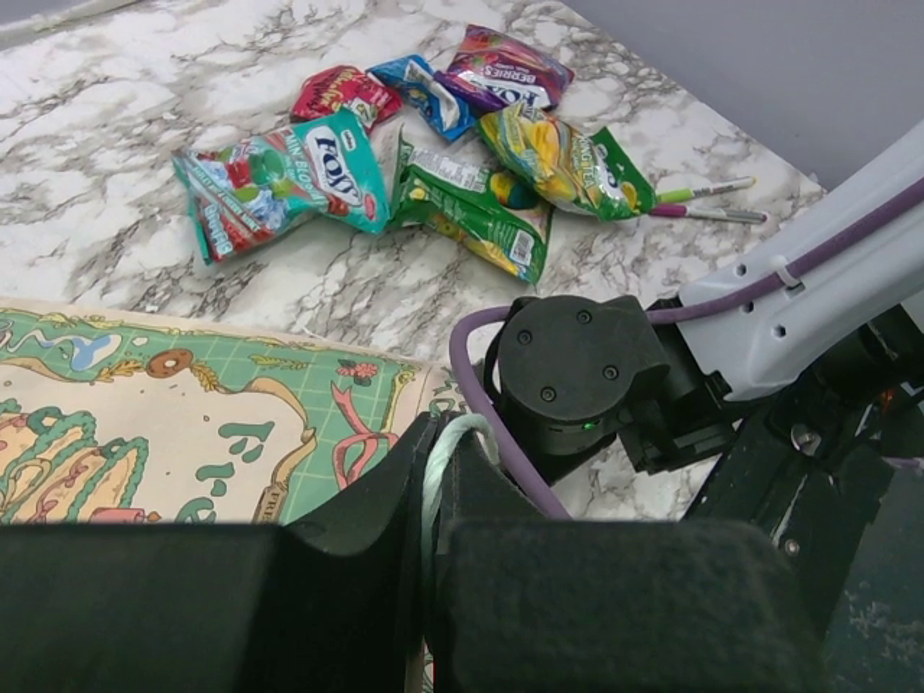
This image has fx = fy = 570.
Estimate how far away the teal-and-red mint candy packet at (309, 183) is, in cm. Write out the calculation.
Actual size ≈ 15.6 cm
Endpoints: (189, 215), (377, 166)
Size in the image = √((377 - 189)² + (215 - 166)²) = 194 px
Distance from the camera = focal length · actual size / size in the image = 570 · 15.6 / 194 = 45.8 cm
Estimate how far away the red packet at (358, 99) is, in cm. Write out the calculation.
Actual size ≈ 9.3 cm
Endpoints: (302, 91), (400, 105)
Size in the image = √((400 - 302)² + (105 - 91)²) = 99 px
Distance from the camera = focal length · actual size / size in the image = 570 · 9.3 / 99 = 53.5 cm
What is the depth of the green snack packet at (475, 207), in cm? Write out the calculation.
Actual size ≈ 14.6 cm
Endpoints: (396, 171), (547, 240)
Size in the image = √((547 - 396)² + (240 - 171)²) = 166 px
Distance from the camera = focal length · actual size / size in the image = 570 · 14.6 / 166 = 50.1 cm
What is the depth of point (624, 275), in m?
0.532
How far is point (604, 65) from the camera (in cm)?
68.7
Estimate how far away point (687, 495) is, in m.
0.438
